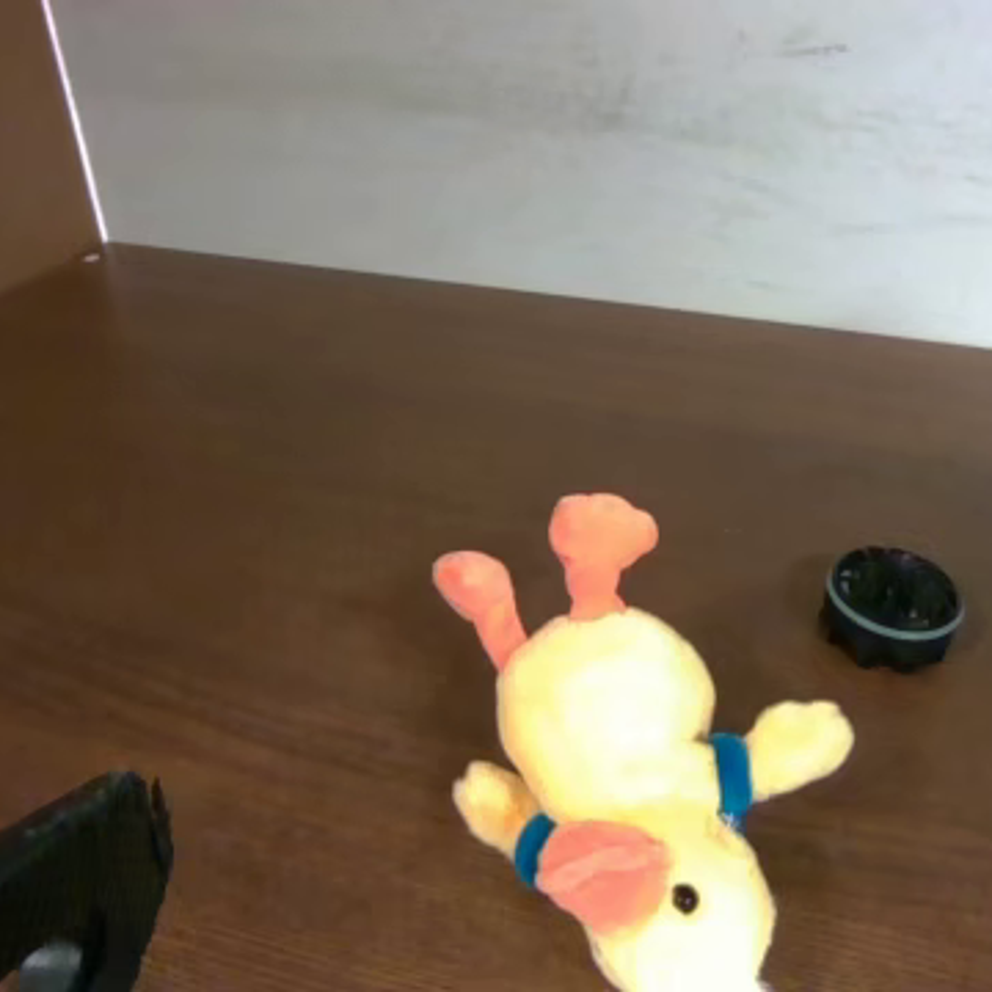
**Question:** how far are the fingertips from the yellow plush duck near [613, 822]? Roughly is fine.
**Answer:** About 0.14m.

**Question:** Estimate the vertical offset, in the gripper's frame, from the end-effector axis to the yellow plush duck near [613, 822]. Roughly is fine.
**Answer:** Down: 0.10m.

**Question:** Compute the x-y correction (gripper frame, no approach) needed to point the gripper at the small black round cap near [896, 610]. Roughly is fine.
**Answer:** Right: 0.12m, down: 0.12m.

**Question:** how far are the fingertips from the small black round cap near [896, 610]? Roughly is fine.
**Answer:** About 0.28m.

